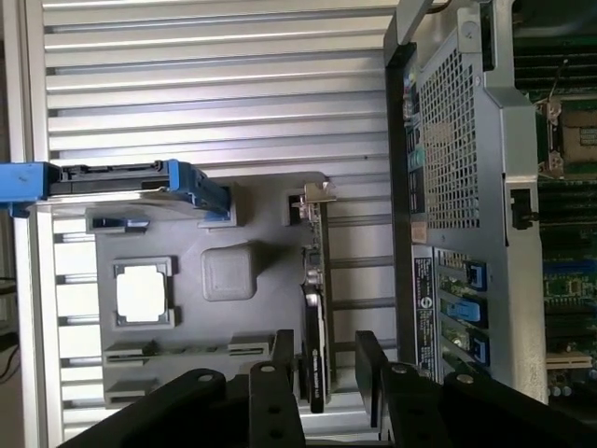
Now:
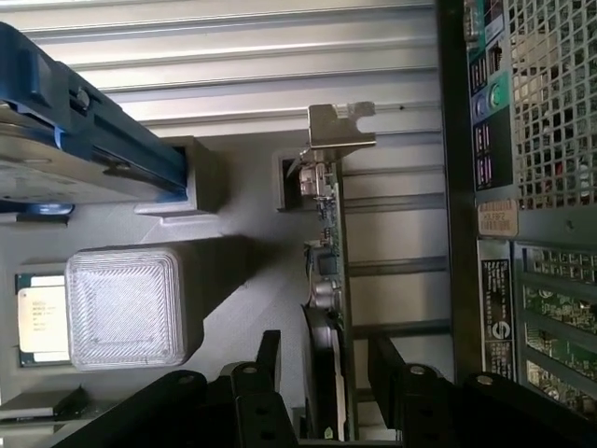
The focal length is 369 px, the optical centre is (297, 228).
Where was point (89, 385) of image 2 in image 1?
[159, 339]
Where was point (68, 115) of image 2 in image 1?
[198, 189]
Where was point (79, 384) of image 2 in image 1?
[152, 338]
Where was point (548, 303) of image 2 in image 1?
[455, 285]
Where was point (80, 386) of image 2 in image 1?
[153, 340]
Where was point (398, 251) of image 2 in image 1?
[363, 252]
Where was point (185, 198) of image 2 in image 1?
[228, 218]
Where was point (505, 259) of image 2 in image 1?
[429, 257]
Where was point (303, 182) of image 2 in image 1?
[301, 211]
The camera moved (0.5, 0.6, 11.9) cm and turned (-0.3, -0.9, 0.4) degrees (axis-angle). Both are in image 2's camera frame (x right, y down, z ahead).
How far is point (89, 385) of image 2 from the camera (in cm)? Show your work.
Match in image 1: (159, 339)
Lens distortion: small
Corrected for the turn = (159, 339) rotated by (0.3, 0.9, -0.4) degrees = (167, 337)
Disparity in x = 167 - 89 = 78 px
Pixels from centre = 167 - 297 = -130 px
Depth = (focal length · move right - pixels from centre · move ahead) / disparity = (369 · 0.5 - (-130) · 11.9) / 78 = (184.5 - (-1547)) / 78 = 1731.5 / 78 = 22.2 cm
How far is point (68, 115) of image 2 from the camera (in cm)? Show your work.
Match in image 1: (198, 189)
Lens distortion: small
Corrected for the turn = (198, 189) rotated by (0.3, 0.9, -0.4) degrees = (204, 188)
Disparity in x = 204 - 68 = 136 px
Pixels from centre = 204 - 297 = -93 px
Depth = (focal length · move right - pixels from centre · move ahead) / disparity = (369 · 0.5 - (-93) · 11.9) / 136 = (184.5 - (-1106.7)) / 136 = 1291.2 / 136 = 9.5 cm
